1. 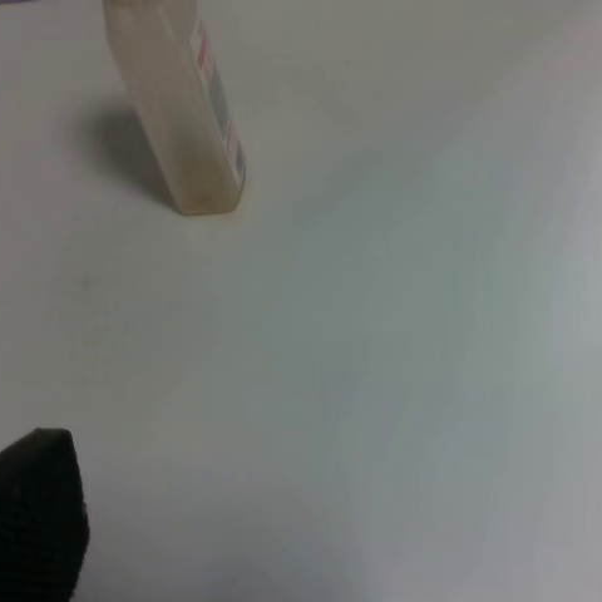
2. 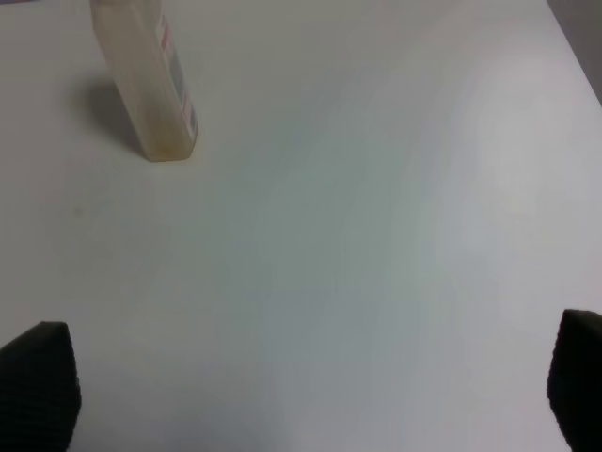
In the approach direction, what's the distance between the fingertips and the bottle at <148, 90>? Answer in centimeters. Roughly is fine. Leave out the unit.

35

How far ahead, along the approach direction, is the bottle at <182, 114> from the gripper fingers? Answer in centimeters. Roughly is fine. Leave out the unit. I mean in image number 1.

35

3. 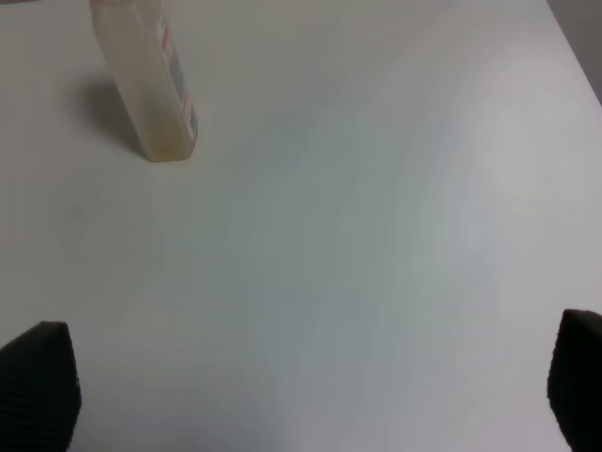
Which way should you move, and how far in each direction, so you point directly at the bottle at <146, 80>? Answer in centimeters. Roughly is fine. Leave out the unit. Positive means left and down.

+12, -1

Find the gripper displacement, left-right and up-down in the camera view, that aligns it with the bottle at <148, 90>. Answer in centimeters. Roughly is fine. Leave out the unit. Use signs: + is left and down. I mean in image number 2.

+12, +0

